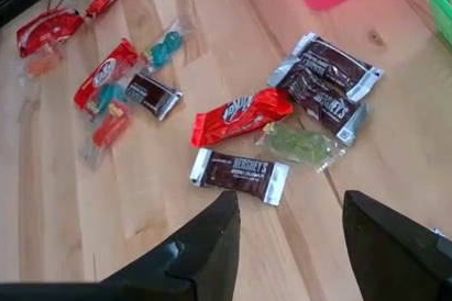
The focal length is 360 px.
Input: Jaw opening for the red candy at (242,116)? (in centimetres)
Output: 2.9
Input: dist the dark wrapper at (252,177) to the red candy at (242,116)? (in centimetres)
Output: 4.9
